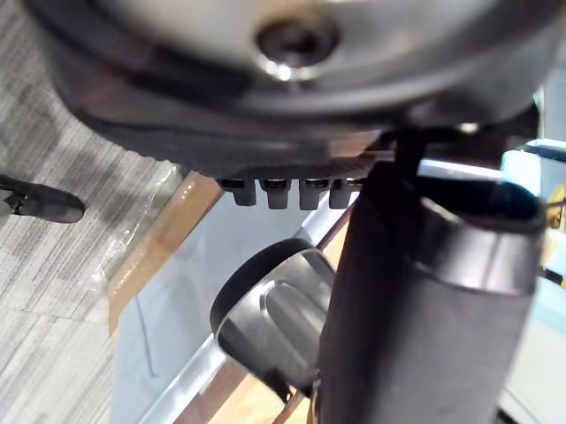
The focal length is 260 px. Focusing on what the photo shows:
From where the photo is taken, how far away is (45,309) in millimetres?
702

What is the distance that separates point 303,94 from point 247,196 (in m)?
0.090

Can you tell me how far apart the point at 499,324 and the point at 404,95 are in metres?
0.041

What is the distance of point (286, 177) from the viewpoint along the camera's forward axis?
3.64 inches

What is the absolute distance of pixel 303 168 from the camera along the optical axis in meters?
0.076

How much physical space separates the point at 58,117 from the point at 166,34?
71.0cm

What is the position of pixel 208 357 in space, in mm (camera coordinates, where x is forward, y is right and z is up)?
(323, -104, -148)

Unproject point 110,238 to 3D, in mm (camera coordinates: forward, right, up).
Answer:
(704, -483, -15)

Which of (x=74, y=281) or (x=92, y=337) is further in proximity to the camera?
(x=92, y=337)

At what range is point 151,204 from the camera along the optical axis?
0.715 metres

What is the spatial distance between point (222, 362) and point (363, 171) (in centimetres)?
32.1

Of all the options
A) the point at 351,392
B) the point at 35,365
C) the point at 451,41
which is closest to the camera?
the point at 451,41

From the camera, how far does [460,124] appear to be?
49 millimetres

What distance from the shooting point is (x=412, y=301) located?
0.046 metres

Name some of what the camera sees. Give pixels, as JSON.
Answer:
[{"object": "housing", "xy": [266, 318]}]

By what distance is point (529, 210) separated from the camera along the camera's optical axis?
0.047 meters

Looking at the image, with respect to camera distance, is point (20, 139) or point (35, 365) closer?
point (20, 139)

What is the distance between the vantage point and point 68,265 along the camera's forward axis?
26.83 inches
